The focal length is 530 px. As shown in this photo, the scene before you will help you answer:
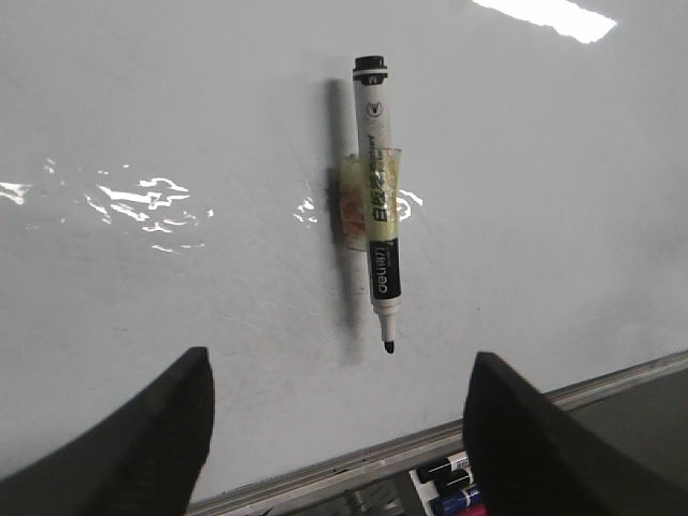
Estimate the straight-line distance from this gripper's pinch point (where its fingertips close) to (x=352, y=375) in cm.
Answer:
16.4

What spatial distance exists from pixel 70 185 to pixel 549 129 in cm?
28.2

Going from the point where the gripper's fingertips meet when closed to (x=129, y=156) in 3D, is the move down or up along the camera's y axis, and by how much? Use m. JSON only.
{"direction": "up", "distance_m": 0.062}

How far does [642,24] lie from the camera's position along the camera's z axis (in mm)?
393

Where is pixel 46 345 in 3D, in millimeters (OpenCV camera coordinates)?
(-105, 38, 188)

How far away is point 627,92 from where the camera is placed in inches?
15.50

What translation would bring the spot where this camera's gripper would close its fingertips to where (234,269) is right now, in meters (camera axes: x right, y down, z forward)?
(-0.047, -0.019, 0.110)

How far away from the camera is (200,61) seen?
20.6 cm

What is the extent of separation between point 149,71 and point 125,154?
3.2 cm

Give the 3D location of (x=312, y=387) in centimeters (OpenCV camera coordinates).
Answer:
(-1.6, 7.4, 26.2)

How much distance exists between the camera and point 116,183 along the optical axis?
0.194 m

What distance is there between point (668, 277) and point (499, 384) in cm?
46.6

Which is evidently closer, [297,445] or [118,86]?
[118,86]

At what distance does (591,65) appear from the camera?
0.362 metres

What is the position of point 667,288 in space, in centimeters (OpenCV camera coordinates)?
(29.1, 4.7, 48.4)

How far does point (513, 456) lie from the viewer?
3.56 inches

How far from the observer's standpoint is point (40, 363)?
7.40 inches

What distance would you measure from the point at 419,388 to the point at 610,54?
265 millimetres

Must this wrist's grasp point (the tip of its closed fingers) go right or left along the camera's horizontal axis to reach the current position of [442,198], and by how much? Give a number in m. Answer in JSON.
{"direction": "right", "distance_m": 0.055}

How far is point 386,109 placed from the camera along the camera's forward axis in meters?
0.230

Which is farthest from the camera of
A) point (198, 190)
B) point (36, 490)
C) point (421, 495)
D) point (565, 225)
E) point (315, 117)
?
point (421, 495)

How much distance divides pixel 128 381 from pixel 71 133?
0.095 metres

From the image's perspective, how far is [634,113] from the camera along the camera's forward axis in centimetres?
40.4

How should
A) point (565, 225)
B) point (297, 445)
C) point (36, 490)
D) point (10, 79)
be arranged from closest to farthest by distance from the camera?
point (36, 490) < point (10, 79) < point (297, 445) < point (565, 225)

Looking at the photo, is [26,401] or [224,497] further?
[224,497]

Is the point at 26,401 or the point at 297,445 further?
the point at 297,445

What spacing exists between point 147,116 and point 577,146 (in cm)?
28.8
